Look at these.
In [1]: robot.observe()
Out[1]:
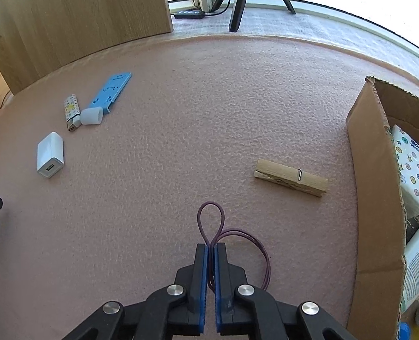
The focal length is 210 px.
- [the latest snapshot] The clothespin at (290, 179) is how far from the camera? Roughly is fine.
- roughly 15cm
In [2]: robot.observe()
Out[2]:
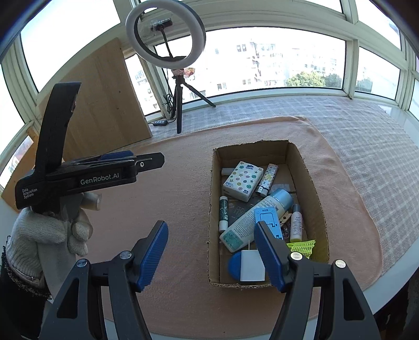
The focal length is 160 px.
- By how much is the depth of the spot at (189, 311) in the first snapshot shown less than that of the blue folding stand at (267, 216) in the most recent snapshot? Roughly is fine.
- 17cm
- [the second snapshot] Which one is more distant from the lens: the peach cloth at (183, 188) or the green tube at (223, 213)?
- the peach cloth
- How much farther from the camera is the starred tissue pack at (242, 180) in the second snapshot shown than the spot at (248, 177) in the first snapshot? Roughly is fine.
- 13cm
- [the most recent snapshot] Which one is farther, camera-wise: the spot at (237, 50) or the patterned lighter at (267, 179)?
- the spot at (237, 50)
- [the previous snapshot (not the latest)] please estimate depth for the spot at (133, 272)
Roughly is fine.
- roughly 14cm
